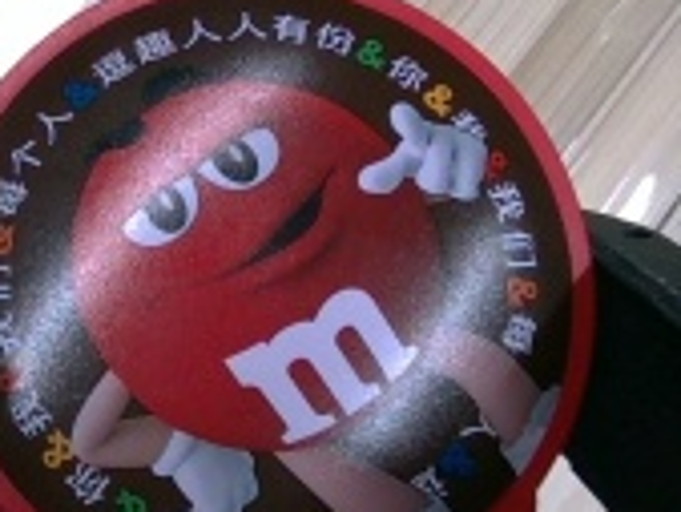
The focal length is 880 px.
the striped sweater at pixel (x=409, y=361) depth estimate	no striped sweater in this image
pixel of the round red candy tin	(x=259, y=288)
